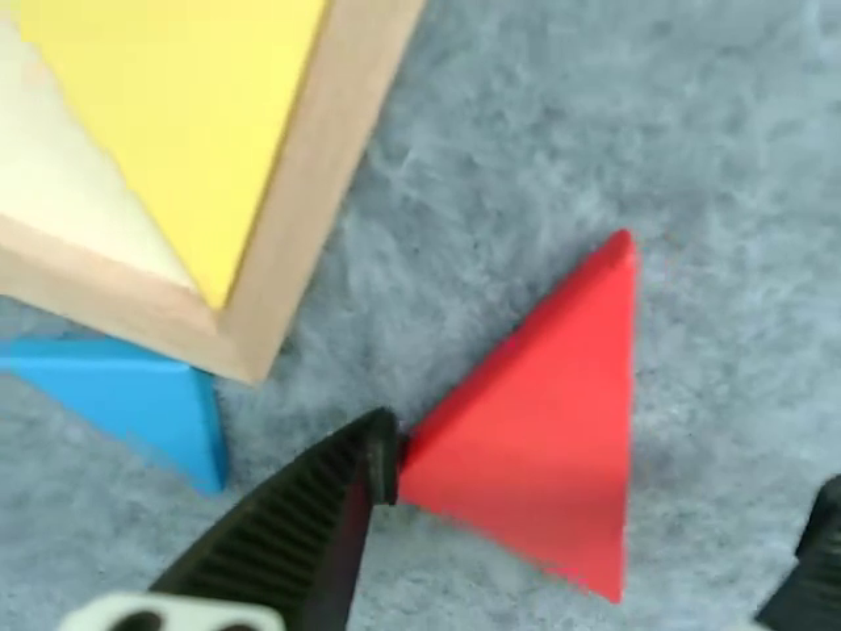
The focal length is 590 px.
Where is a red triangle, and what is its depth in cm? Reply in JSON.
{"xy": [521, 456], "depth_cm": 10.9}
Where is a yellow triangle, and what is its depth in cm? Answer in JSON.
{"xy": [181, 86], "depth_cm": 7.5}
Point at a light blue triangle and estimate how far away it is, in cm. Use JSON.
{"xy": [145, 397], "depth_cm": 10.7}
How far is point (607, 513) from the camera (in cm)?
11.7
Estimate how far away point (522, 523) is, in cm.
12.1
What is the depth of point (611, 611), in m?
0.156
